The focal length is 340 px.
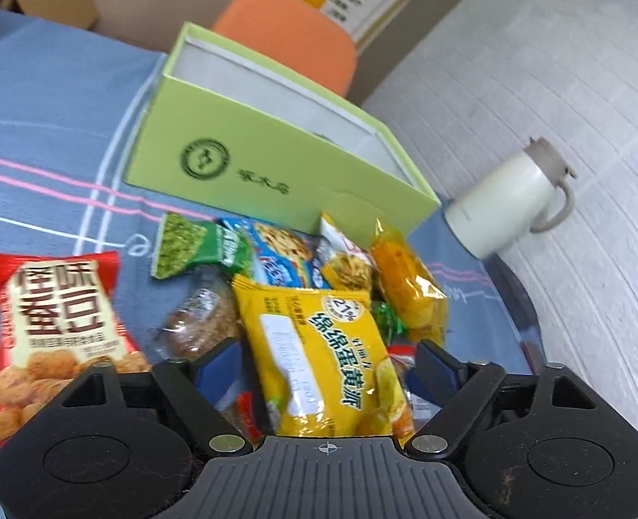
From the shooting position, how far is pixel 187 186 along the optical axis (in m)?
0.243

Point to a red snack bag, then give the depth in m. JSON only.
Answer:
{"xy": [57, 315], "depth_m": 0.111}

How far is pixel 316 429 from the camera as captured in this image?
135mm

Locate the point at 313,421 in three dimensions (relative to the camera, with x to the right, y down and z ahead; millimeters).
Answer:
(-3, 69, 137)

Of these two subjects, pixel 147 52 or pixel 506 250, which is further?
pixel 506 250

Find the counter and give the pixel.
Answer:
(25, 125)

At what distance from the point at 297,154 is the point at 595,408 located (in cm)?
23.7

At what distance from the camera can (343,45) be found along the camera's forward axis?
704mm

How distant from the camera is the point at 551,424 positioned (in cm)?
5.6

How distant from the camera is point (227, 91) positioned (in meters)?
0.334

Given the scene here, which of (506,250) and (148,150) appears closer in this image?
(148,150)

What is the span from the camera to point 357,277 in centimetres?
27.0

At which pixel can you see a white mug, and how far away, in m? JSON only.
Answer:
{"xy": [505, 204], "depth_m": 0.557}

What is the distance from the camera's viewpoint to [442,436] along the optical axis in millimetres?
62

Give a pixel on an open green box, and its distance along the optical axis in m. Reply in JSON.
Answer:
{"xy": [279, 158], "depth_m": 0.247}

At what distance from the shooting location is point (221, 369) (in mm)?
114

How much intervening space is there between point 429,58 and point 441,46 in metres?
0.062

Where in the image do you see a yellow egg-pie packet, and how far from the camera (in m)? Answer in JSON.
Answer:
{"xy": [325, 352], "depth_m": 0.171}

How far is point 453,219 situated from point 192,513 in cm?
66.2

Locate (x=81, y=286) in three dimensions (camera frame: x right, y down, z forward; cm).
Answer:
(-10.6, 1.2, 12.7)

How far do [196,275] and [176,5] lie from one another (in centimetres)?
73.2

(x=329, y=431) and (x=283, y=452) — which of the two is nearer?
(x=283, y=452)
